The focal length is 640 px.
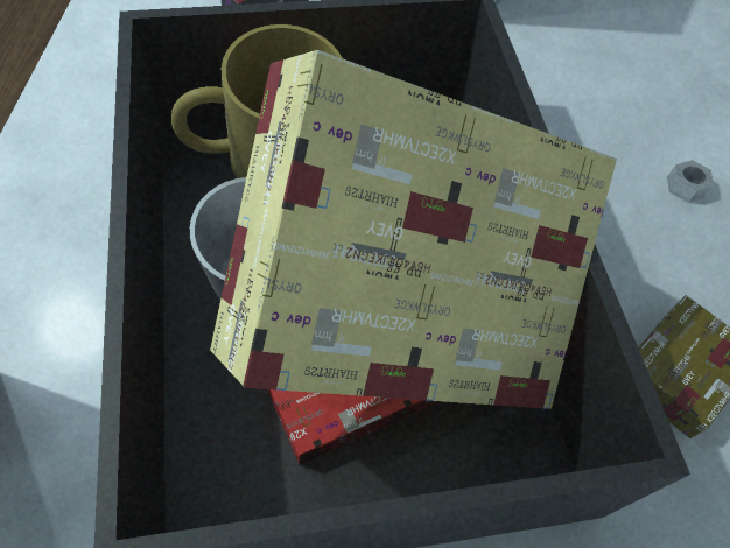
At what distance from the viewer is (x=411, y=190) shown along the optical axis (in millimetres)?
327

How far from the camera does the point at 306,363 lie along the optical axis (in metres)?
0.32

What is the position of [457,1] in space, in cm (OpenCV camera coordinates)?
(7.6, -22.4, 52.9)

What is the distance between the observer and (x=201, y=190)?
0.56m

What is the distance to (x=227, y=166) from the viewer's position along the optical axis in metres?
0.57

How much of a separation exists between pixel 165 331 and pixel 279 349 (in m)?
0.21

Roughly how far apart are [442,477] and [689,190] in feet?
1.14

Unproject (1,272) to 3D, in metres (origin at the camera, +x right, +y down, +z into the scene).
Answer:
(-0.290, -0.001, 0.505)

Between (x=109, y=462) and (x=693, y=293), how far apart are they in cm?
46.4

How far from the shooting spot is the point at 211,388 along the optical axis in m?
0.46

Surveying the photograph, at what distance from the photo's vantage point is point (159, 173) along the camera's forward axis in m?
0.54

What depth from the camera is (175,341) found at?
48.1 cm

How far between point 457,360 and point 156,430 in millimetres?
206

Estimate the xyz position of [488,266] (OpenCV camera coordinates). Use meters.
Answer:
(0.069, -0.004, 0.361)

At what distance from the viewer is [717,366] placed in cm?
47.5

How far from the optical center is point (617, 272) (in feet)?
1.79

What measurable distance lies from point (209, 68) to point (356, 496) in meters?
0.37
